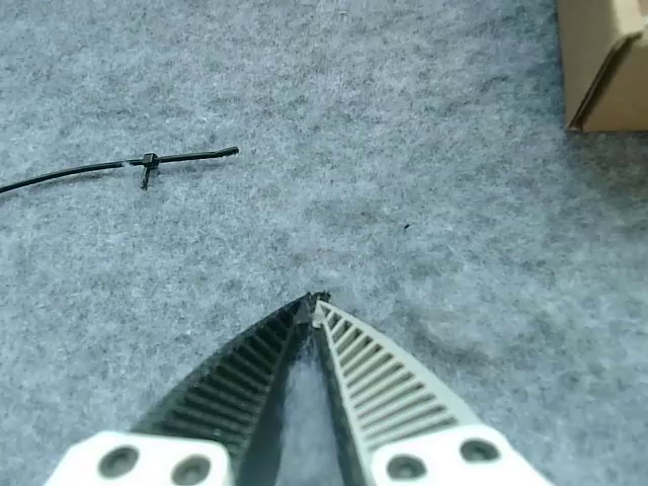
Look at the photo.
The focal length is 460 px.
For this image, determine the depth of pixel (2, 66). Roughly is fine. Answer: Approx. 21 centimeters.
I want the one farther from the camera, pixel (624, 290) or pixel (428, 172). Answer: Pixel (428, 172).
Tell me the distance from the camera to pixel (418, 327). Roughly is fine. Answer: Approx. 14 centimeters.
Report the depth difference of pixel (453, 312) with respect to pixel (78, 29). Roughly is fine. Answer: Approx. -7 centimeters.
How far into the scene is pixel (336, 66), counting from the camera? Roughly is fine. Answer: Approx. 17 centimeters.
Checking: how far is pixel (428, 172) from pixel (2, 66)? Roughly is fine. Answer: Approx. 20 centimeters.
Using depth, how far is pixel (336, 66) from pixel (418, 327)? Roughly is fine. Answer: Approx. 10 centimeters.
